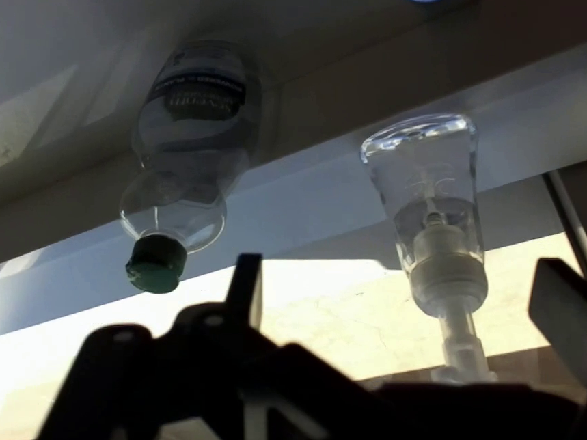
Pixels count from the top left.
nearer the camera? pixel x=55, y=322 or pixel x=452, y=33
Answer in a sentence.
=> Of pixel x=55, y=322 and pixel x=452, y=33, the camera is closer to pixel x=452, y=33.
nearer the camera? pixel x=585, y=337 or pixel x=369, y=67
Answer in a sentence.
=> Of pixel x=585, y=337 and pixel x=369, y=67, the camera is closer to pixel x=585, y=337.
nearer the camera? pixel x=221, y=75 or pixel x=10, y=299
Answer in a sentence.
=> Of pixel x=221, y=75 and pixel x=10, y=299, the camera is closer to pixel x=221, y=75.
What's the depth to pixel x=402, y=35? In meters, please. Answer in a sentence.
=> From the viewpoint of this photo, pixel x=402, y=35 is 0.40 meters away.
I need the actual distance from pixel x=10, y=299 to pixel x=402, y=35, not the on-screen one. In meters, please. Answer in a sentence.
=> The distance separating pixel x=10, y=299 and pixel x=402, y=35 is roughly 0.48 meters.
